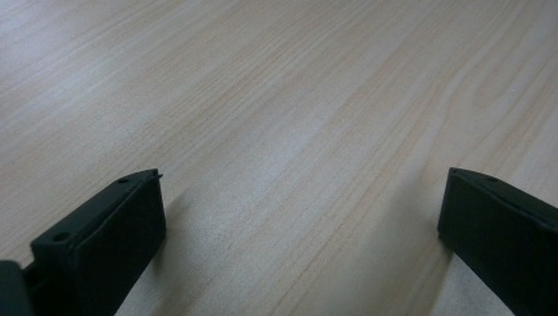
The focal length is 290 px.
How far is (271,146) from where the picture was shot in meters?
0.114

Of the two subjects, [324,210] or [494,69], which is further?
[494,69]

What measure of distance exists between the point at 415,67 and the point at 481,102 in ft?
0.105

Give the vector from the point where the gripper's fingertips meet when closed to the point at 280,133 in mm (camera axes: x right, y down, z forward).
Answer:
(-9, -17, 4)

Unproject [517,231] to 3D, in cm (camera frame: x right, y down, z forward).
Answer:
(5.3, 1.6, 6.3)

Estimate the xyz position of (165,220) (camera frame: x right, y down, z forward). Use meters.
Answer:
(-0.038, 0.021, 0.096)

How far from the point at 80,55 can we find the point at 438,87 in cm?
16.8

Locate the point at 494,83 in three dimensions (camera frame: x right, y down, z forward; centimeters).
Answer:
(9.9, -3.5, 13.1)

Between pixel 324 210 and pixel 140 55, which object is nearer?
pixel 324 210

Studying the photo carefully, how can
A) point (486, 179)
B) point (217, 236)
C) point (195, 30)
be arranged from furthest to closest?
point (195, 30) > point (217, 236) > point (486, 179)

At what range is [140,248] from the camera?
7.0 cm

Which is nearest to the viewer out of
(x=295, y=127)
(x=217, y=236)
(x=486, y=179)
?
(x=486, y=179)

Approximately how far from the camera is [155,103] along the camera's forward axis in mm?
123

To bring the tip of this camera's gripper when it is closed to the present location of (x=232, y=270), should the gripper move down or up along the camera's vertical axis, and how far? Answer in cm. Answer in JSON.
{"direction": "down", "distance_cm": 2.9}

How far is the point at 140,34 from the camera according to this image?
0.141m

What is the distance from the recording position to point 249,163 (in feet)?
0.363

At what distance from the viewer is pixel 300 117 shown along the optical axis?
12.1 cm

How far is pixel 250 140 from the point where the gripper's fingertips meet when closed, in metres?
0.026

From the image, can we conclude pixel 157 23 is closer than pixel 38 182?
No

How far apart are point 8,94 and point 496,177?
0.206 m

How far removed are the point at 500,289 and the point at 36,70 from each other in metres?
0.190

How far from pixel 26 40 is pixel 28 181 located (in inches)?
3.10

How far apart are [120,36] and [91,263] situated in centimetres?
12.6

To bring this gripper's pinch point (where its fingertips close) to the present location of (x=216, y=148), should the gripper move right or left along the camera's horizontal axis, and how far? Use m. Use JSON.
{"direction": "left", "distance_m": 0.034}

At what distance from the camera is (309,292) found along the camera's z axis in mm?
91

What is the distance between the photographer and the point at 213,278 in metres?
0.092

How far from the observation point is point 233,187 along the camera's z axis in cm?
10.6
